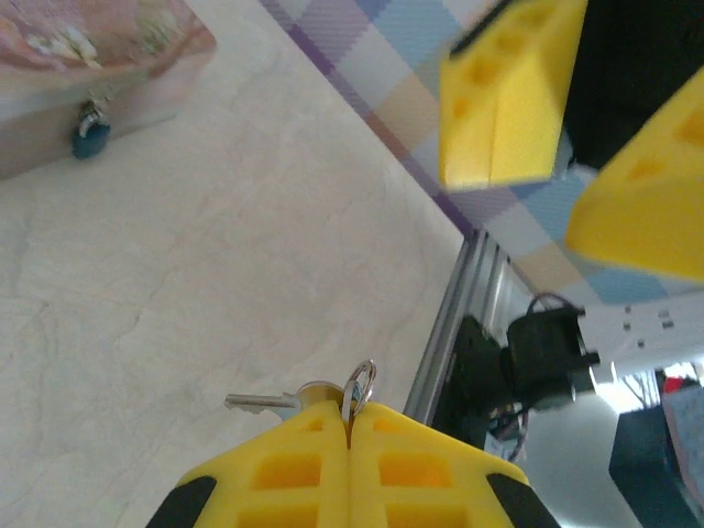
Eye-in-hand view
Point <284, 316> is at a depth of 38 centimetres.
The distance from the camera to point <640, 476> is 60 centimetres.
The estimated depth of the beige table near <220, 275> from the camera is 36 centimetres.
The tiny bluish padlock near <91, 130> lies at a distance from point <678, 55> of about 32 centimetres.
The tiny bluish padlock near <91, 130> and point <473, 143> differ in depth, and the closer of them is point <473, 143>.
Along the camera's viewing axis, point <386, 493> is 6 centimetres out.
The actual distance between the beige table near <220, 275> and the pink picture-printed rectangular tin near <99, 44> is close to 18 centimetres.
